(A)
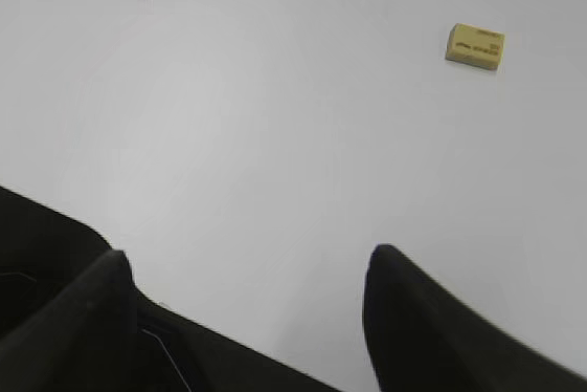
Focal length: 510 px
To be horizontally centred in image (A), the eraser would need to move left.
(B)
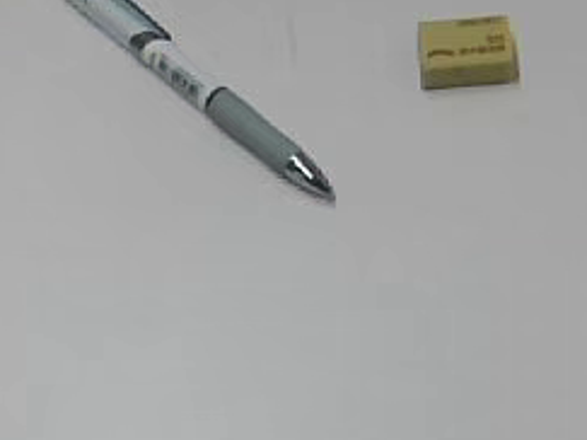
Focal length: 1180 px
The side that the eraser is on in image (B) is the right.
